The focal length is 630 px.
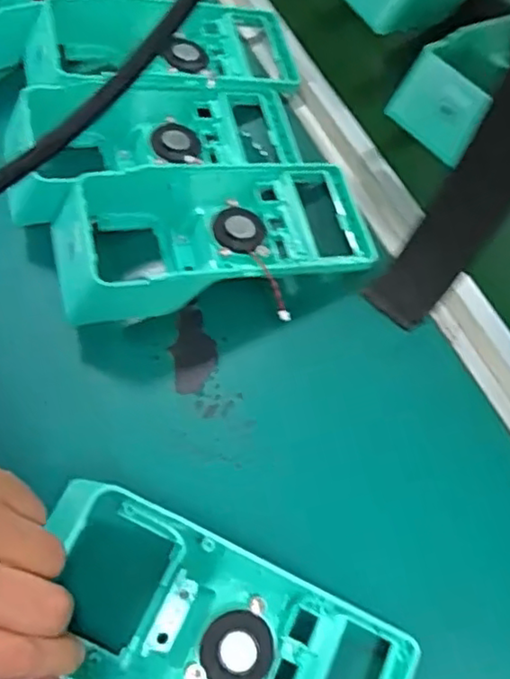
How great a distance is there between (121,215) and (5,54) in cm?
16.5

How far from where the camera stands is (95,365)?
1.258ft

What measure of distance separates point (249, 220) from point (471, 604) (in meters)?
0.250

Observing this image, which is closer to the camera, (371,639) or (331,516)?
(371,639)

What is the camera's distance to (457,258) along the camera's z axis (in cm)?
21.2

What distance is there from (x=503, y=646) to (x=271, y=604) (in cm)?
11.7

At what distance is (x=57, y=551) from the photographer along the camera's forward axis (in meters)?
0.266

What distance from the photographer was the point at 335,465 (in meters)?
0.352

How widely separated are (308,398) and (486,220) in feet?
0.608

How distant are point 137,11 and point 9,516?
0.372m

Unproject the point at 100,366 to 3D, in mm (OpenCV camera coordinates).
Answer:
(-93, 17, 383)

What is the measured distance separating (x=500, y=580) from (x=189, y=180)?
0.287 meters

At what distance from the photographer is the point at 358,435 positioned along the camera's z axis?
0.357 m

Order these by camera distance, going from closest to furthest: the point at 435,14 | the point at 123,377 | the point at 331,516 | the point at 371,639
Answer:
the point at 371,639 < the point at 331,516 < the point at 123,377 < the point at 435,14

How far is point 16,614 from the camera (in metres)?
0.244

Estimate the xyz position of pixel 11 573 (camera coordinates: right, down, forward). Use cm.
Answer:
(-9.5, 9.2, 24.8)

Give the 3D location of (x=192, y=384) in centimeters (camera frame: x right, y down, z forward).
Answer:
(-3.7, 2.7, 37.2)

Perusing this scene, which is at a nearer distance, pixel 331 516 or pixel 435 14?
pixel 331 516

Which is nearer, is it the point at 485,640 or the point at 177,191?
the point at 485,640

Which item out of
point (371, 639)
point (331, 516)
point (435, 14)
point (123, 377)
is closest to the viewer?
point (371, 639)

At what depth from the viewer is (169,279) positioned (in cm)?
34.7

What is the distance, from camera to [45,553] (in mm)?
262

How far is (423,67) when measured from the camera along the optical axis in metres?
0.419
